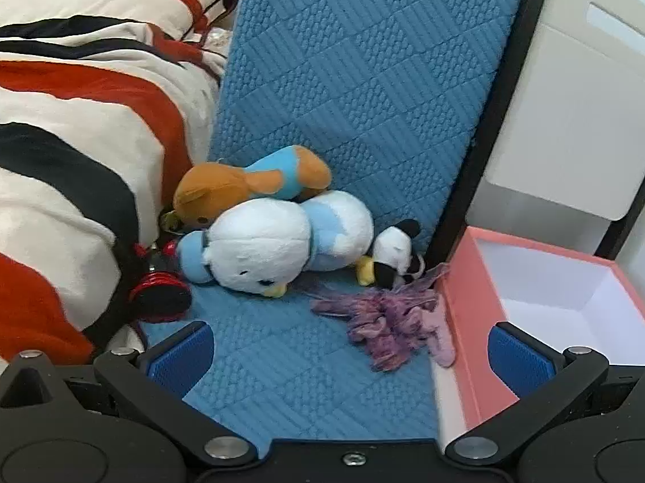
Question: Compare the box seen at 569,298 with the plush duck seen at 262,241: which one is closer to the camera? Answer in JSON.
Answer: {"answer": "plush duck"}

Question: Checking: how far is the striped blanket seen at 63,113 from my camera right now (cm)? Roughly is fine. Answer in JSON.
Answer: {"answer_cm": 38}

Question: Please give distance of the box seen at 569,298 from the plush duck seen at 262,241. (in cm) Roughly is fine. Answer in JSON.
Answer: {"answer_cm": 54}

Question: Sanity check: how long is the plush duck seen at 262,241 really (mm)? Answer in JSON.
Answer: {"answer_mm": 244}

